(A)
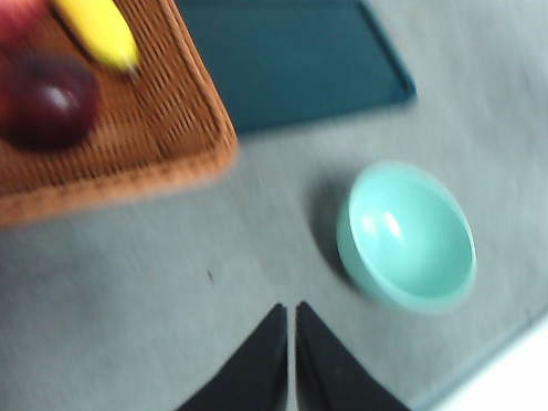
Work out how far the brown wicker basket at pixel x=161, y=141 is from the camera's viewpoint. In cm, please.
38.0
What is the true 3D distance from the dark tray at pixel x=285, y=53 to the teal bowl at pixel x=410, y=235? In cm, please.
21.5
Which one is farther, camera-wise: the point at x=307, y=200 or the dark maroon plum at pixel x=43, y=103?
point at x=307, y=200
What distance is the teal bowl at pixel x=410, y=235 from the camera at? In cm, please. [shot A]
45.0
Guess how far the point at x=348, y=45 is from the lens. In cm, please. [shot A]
54.3
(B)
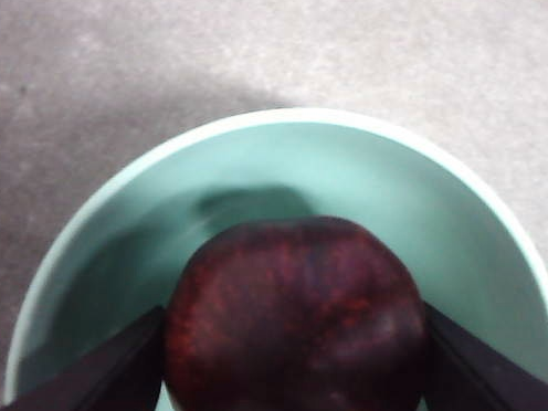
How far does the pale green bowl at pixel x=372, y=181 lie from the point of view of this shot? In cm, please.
14.0
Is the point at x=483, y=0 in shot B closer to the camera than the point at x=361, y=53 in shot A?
Yes.
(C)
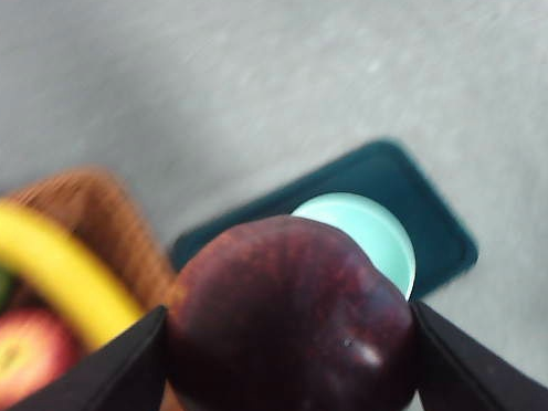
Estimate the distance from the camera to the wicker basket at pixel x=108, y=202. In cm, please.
41.5
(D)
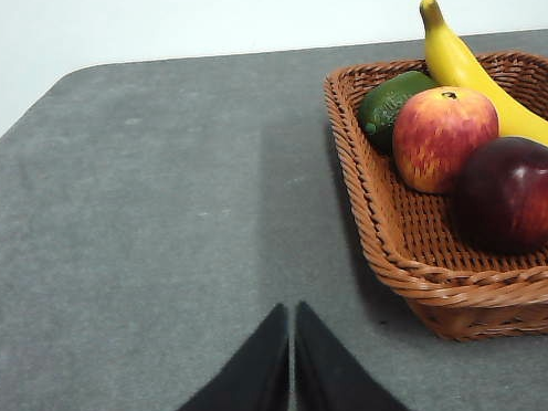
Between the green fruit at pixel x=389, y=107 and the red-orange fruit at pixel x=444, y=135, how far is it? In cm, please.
7.4
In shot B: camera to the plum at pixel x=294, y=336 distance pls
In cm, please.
9.5
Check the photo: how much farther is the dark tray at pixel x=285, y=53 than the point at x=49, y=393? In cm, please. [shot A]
19.9
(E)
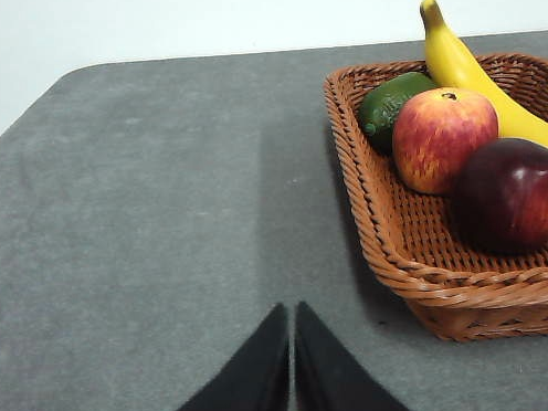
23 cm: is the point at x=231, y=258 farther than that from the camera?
Yes.
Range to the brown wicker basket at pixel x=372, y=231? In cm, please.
24.2
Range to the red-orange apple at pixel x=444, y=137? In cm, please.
31.4
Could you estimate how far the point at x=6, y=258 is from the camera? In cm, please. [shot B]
16.2
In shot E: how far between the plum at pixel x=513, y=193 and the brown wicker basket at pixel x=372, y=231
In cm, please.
8.4
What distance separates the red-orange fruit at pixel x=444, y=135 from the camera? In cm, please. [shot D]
31.4
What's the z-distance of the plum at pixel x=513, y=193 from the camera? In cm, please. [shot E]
26.3
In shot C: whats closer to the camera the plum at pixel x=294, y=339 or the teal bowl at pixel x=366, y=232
plum
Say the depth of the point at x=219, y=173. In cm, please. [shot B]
13.6
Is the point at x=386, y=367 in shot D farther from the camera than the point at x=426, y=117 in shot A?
No.
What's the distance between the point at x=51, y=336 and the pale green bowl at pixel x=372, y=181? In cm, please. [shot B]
8.9
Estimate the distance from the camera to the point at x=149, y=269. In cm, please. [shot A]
35.0
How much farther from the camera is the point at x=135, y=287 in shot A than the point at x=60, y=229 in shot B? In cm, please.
17.7
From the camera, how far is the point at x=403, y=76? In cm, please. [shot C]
57.7
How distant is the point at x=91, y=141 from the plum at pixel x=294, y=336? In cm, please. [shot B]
10.6
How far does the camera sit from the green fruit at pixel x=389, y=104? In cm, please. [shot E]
38.0
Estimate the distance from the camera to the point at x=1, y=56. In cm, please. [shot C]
53.2
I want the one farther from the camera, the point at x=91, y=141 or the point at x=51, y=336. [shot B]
point at x=91, y=141
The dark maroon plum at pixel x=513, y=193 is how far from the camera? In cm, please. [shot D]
26.3
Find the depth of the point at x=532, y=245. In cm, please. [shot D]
27.8
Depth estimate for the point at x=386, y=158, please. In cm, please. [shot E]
39.3
